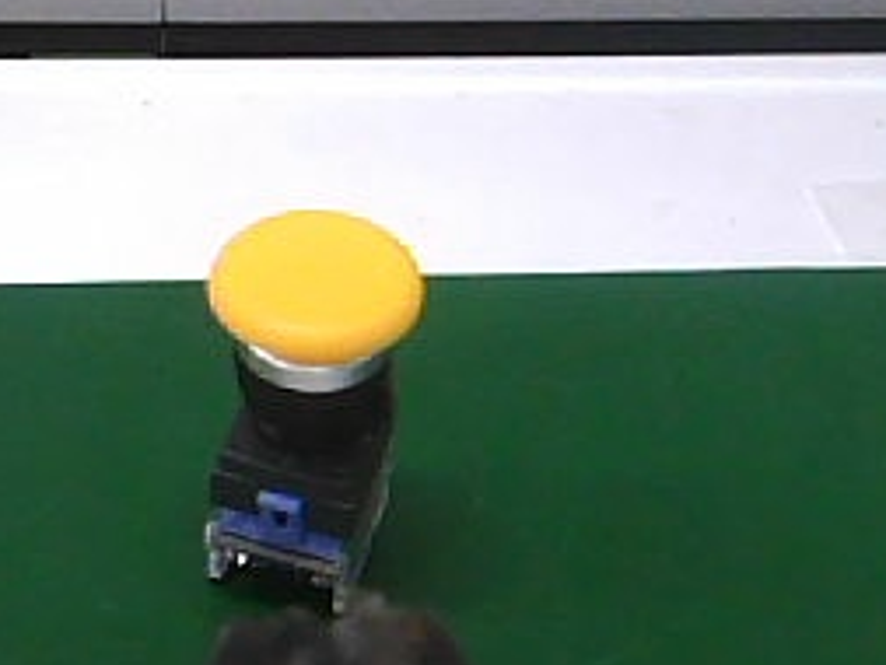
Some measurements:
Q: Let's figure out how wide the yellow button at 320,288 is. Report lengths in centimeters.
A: 4 cm
